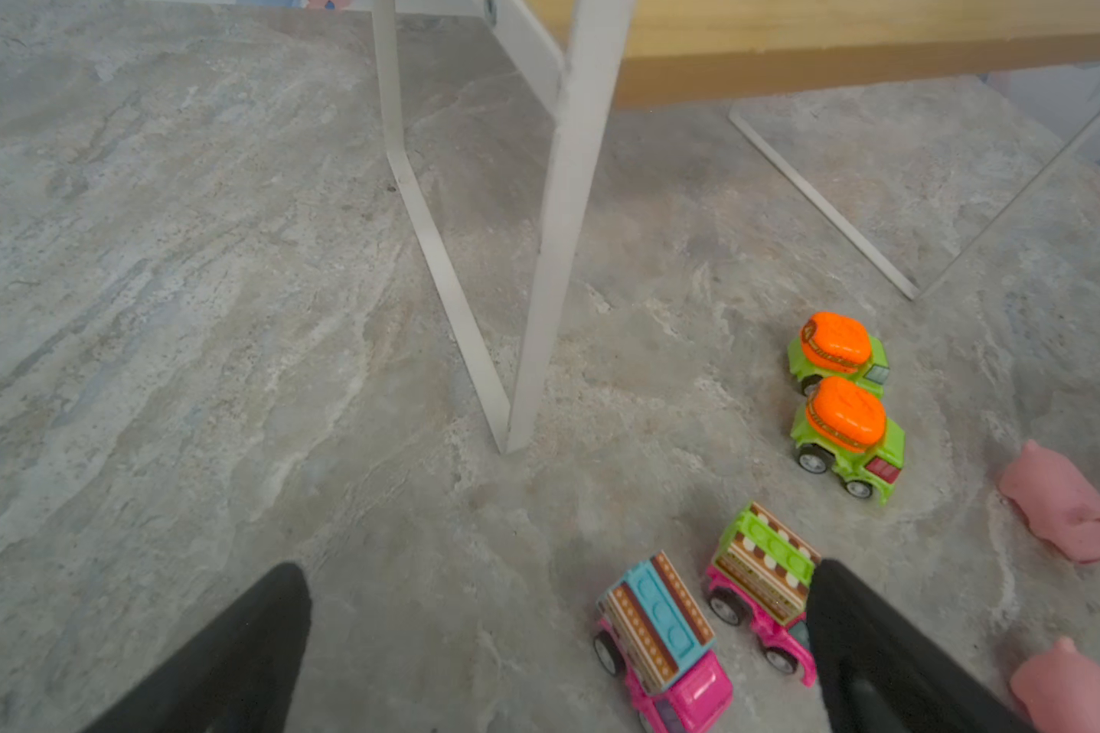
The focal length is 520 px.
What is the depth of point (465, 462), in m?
0.216
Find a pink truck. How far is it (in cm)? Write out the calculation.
Position in the image: (762, 566)
Edge pixels: (752, 628), (815, 551)
Size in the image = sqrt((815 - 752)**2 + (628 - 551)**2) = 99 px
Physical size ~ 3.5 cm
Distance = focal length * physical size / size in the image = 520 * 3.5 / 99 = 18.4 cm
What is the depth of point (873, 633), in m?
0.075
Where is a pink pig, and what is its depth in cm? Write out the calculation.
Position in the image: (1072, 519)
Edge pixels: (1042, 538), (1082, 474)
Size in the image = sqrt((1082 - 1042)**2 + (538 - 474)**2) = 75 px
Physical size ~ 3.3 cm
Distance = focal length * physical size / size in the image = 520 * 3.3 / 75 = 22.9 cm
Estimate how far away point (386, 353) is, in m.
0.241
